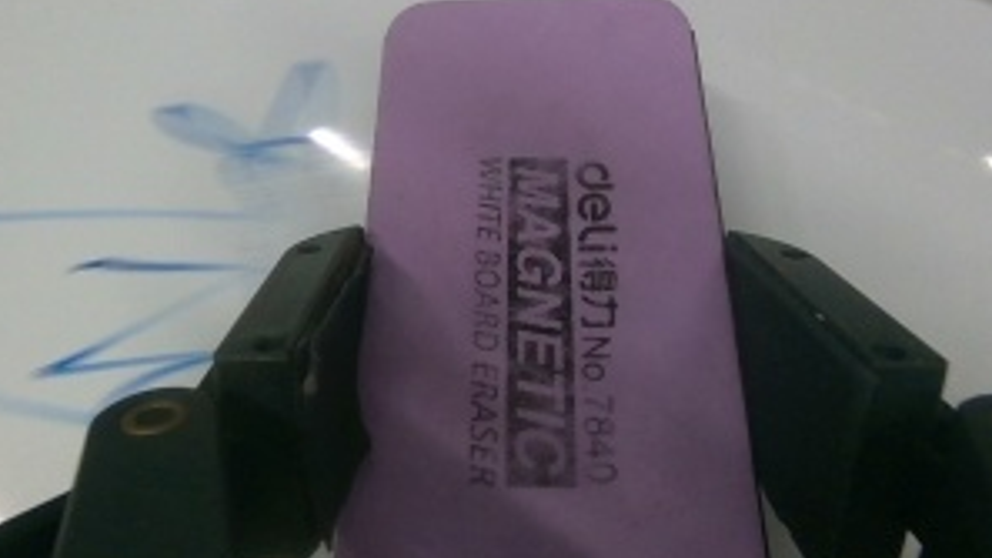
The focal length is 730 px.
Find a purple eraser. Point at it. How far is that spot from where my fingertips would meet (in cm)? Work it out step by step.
Where the fingertips would meet: at (527, 292), depth ~ 11.2 cm
Purple eraser: at (552, 519), depth ~ 7.6 cm
Forward = object depth - fingertip depth = 7.6 - 11.2 = -3.6 cm
Right of the fingertips ~ 0.0 cm
Down from the fingertips ~ 2.2 cm
Total distance = sqrt(forward**2 + right**2 + down**2) = sqrt((-3.6)**2 + 0.0**2 + 2.2**2) = 4.2 cm
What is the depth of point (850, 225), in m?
0.129
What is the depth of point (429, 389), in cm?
8.2
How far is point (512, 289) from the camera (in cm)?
8.6
